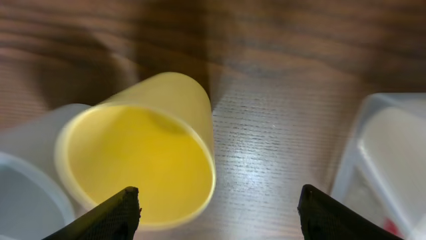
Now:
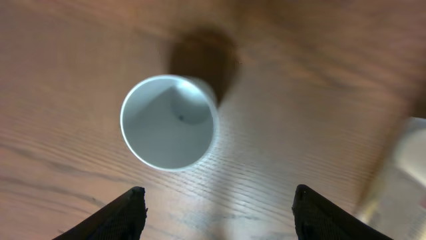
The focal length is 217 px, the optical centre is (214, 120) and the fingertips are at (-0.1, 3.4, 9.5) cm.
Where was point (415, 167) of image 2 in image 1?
[376, 160]
